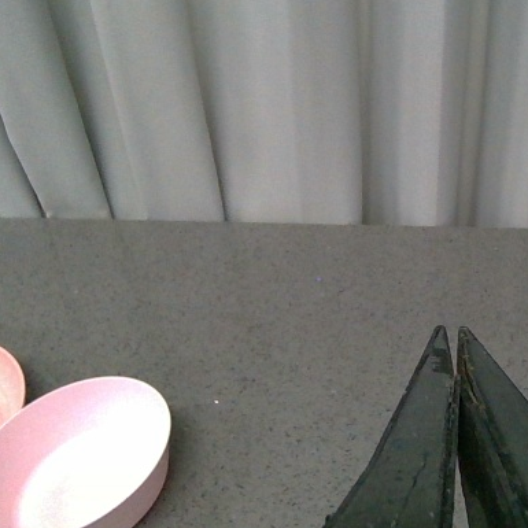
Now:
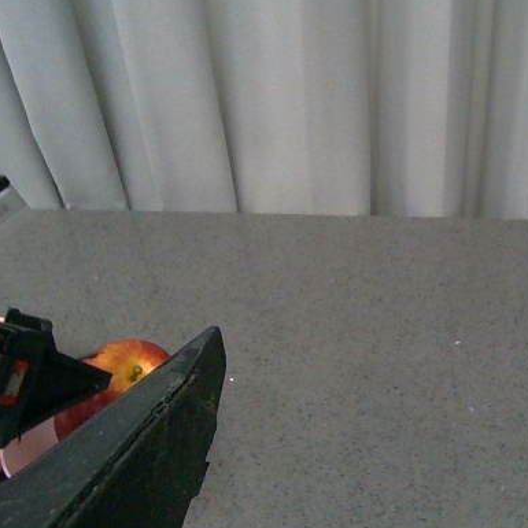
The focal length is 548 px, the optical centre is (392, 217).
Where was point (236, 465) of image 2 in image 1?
[220, 496]
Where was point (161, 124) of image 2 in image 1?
[144, 130]
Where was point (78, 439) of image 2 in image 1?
on the gripper
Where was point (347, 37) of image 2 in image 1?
[337, 41]
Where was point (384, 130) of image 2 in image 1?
[376, 137]
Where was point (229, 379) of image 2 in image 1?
[214, 401]
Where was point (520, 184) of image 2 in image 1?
[515, 191]
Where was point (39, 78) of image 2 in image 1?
[15, 83]
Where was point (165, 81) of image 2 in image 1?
[147, 86]
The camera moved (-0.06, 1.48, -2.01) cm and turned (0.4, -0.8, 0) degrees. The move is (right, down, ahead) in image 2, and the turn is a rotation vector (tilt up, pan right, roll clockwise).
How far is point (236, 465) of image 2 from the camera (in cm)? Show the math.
In image 1: (220, 496)
Lens distortion: small
With the camera's turn undone = (220, 496) rotated by (-0.4, 0.8, 0) degrees = (228, 500)
Disparity in y = 500 - 465 = 35 px
Pixels from centre = 500 - 217 = 283 px
Depth = (focal length * move down - pixels from centre * move ahead) / disparity = (548 * 1.48 - 283 * (-2.01)) / 35 = (811.04 - (-568.83)) / 35 = 1379.87 / 35 = 39.4 cm
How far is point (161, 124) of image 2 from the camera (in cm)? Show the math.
In image 1: (144, 130)
Lens distortion: small
With the camera's turn undone = (144, 130) rotated by (-0.4, 0.8, 0) degrees = (153, 134)
Disparity in y = 134 - 124 = 10 px
Pixels from centre = 134 - 217 = -83 px
Depth = (focal length * move down - pixels from centre * move ahead) / disparity = (548 * 1.48 - (-83) * (-2.01)) / 10 = (811.04 - 166.83) / 10 = 644.21 / 10 = 64.4 cm
